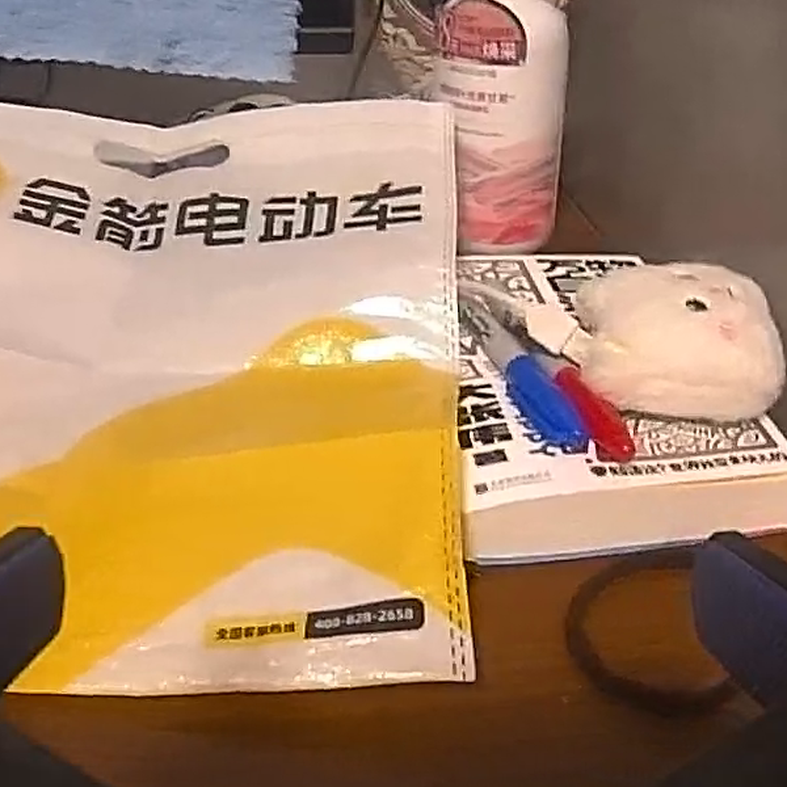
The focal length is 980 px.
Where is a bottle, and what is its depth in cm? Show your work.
Pixel: (500, 34)
Edges: (439, 65), (566, 70)
Apparent span = √((566 - 439)² + (70 - 65)²) = 127 px
Physical span ≈ 6.5 cm
Depth = focal length · physical span / apparent span = 980 · 6.5 / 127 = 50.2 cm
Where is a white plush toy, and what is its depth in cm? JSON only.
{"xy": [674, 337], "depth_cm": 31.7}
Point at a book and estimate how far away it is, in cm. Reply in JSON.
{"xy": [697, 479], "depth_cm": 29.9}
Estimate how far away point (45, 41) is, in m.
0.56
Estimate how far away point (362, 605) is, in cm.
26.2
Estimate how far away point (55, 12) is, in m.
0.55
